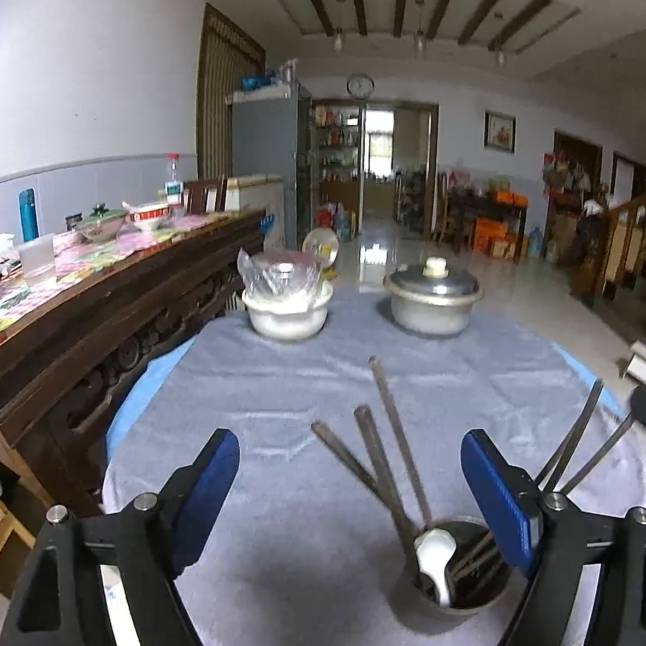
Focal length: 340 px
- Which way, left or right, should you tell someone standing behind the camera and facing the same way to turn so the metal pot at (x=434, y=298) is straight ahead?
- right
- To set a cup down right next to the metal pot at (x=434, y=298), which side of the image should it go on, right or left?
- right
